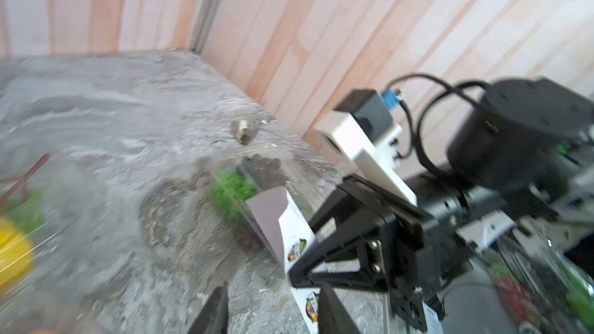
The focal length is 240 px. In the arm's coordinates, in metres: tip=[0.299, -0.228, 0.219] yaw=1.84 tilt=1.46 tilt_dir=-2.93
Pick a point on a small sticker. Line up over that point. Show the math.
Small sticker: pixel (296, 251)
Where the gripper would land: below the image
Gap right in the image ≈ 0.050 m
Gap up in the image ≈ 0.072 m
Image right, in the arm's axes = (cos(yaw), sin(yaw)) = (cos(1.84), sin(1.84)) = (-0.266, 0.964)
Image up, in the arm's axes = (-sin(yaw), cos(yaw)) = (-0.964, -0.266)
Move = gap right × image right + gap up × image up = 0.050 × (-0.266, 0.964) + 0.072 × (-0.964, -0.266) = (-0.083, 0.029) m
Goal = tip + move = (0.299, -0.228) + (-0.083, 0.029) = (0.216, -0.199) m
Distance to move = √((-0.083)² + 0.029²) = 0.088 m
Already lined up (within 0.02 m)? 0.088 ≥ 0.02, so no
